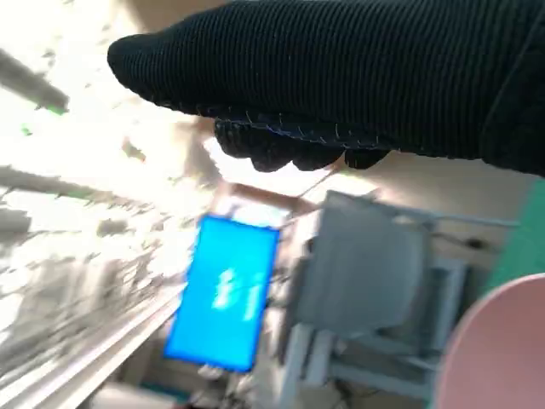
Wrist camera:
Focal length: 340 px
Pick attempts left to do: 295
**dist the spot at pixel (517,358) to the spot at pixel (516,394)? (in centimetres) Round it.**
I'd say 2 cm.

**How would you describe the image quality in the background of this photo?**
Blurry, with overexposed bright areas

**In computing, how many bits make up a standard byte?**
Eight bits

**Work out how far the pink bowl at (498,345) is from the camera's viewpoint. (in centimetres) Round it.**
I'd say 23 cm.

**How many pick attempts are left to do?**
295 pick attempts

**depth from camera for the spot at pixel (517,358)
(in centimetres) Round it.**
About 22 cm from the camera.

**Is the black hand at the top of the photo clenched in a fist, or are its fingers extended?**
Its fingers look extended rather than clenched in a fist.

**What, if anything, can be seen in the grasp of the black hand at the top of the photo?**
Nothing can be seen in its grasp.

